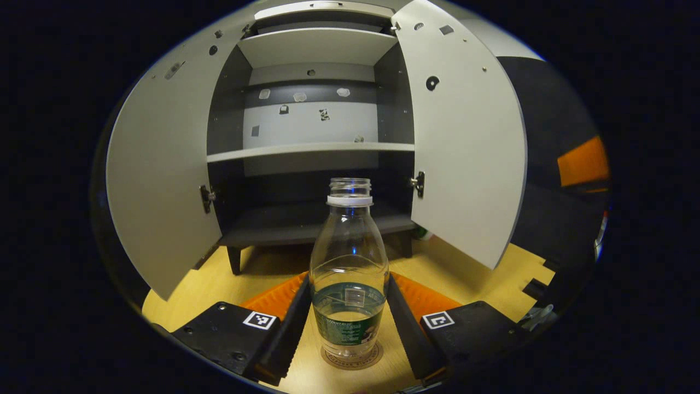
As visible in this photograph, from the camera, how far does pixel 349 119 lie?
1.876ft

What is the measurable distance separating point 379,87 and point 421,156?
40.8cm

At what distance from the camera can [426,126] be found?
0.304 metres

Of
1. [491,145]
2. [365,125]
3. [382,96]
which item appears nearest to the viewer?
[491,145]

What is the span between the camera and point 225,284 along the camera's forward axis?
302 mm

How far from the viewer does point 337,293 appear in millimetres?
99

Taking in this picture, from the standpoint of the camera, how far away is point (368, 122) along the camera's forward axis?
23.28 inches

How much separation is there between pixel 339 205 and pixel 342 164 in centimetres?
49.7

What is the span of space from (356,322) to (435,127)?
13.89 inches

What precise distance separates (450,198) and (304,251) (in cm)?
41.4

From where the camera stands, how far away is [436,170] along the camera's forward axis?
303 millimetres

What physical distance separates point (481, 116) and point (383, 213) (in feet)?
1.134

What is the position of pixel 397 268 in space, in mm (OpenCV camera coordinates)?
(122, 199, 401)

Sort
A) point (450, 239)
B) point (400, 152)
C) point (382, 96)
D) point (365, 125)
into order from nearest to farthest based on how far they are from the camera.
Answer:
point (450, 239) < point (400, 152) < point (382, 96) < point (365, 125)

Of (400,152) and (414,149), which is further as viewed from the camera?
(400,152)

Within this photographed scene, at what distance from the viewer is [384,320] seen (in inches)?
9.37

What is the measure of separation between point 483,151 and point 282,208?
52.8 centimetres

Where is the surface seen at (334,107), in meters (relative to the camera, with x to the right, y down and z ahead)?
(-0.055, -0.375, 0.547)

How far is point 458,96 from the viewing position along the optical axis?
7.83 inches

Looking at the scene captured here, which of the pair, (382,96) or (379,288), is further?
(382,96)

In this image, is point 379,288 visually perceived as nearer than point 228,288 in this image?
Yes

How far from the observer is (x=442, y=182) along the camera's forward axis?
0.291 metres

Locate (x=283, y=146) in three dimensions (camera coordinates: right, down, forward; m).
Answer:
(-0.123, -0.111, 0.292)
